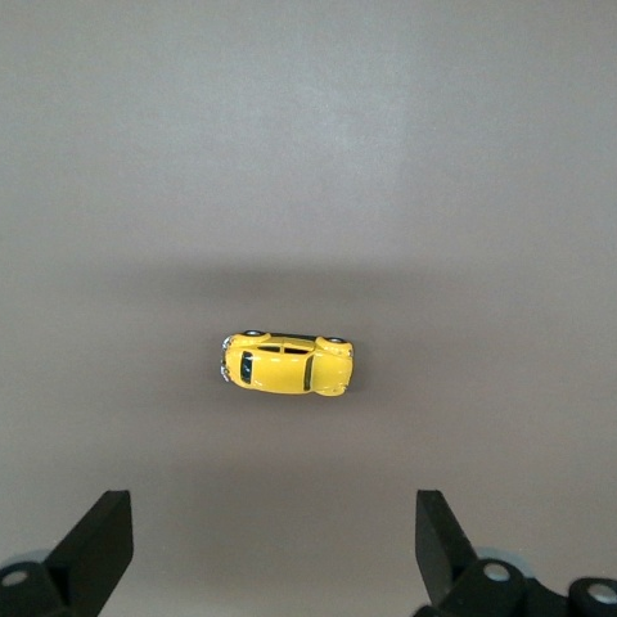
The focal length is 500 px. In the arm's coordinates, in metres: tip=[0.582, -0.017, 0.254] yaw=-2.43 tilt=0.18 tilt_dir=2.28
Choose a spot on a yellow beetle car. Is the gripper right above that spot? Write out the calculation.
Yellow beetle car: at (260, 360)
Where the gripper would land: (292, 305)
Error right in the image ≈ -0.026 m
Error up in the image ≈ -0.035 m
Image right, in the arm's axes = (cos(yaw), sin(yaw)) = (cos(-2.43), sin(-2.43)) = (-0.757, -0.653)
Image up, in the arm's axes = (-sin(yaw), cos(yaw)) = (0.653, -0.757)
Move = error right * image right + error up * image up = -0.026 * (-0.757, -0.653) + (-0.035) * (0.653, -0.757) = (-0.003, 0.043) m
New position = tip + move = (0.582, -0.017) + (-0.003, 0.043) = (0.579, 0.026) m
Length of the move = sqrt((-0.003)^2 + 0.043^2) = 0.043 m
Lined up (within 0.02 m)? 0.043 >= 0.02, so no
